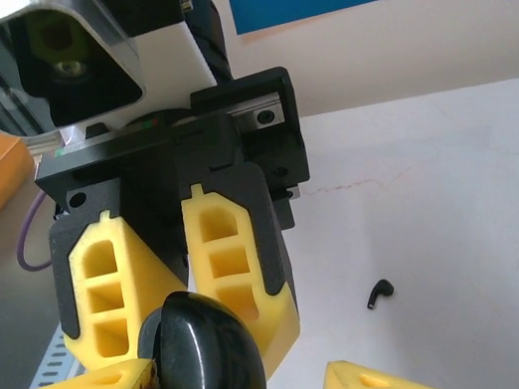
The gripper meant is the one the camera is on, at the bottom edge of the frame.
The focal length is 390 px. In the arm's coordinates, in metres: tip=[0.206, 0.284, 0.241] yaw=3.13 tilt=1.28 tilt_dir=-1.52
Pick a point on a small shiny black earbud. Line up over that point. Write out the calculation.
Small shiny black earbud: pixel (383, 288)
Spot straight below the gripper: (240, 378)
Error right in the image ~ 0.088 m
Error up in the image ~ 0.187 m
Image right, in the arm's axes = (cos(yaw), sin(yaw)) = (cos(3.13), sin(3.13)) = (-1.000, 0.012)
Image up, in the arm's axes = (-sin(yaw), cos(yaw)) = (-0.012, -1.000)
Move = error right * image right + error up * image up = 0.088 * (-1.000, 0.012) + 0.187 * (-0.012, -1.000) = (-0.090, -0.186) m
Target = tip + move = (0.206, 0.284) + (-0.090, -0.186) = (0.116, 0.098) m
Distance to move = sqrt((-0.090)**2 + (-0.186)**2) = 0.207 m
Lined up before moving (within 0.02 m)? 0.207 >= 0.02, so no
